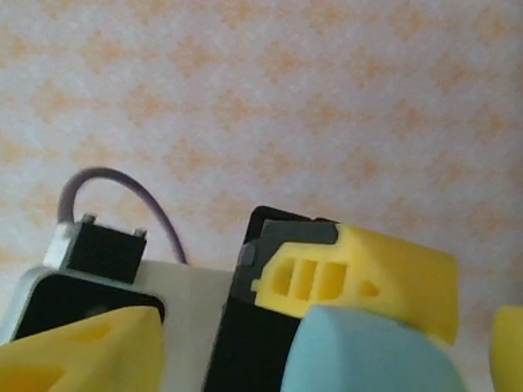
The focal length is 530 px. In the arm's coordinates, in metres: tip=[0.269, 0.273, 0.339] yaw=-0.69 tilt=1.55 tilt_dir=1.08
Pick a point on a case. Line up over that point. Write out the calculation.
Case: at (380, 387)
Going straight down, the gripper lands at: (351, 332)
Offset right in the image: about 0.002 m
Offset up in the image: about -0.010 m
Image right, in the arm's axes = (cos(yaw), sin(yaw)) = (cos(-0.69), sin(-0.69)) = (0.771, -0.637)
Image up, in the arm's axes = (-sin(yaw), cos(yaw)) = (0.637, 0.771)
Move = offset right * image right + offset up * image up = 0.002 * (0.771, -0.637) + (-0.010) * (0.637, 0.771) = (-0.005, -0.009) m
New position = tip + move = (0.269, 0.273) + (-0.005, -0.009) = (0.264, 0.264) m
Length of the move = sqrt((-0.005)^2 + (-0.009)^2) = 0.010 m
Already lined up (within 0.02 m)? 0.010 < 0.02, so yes
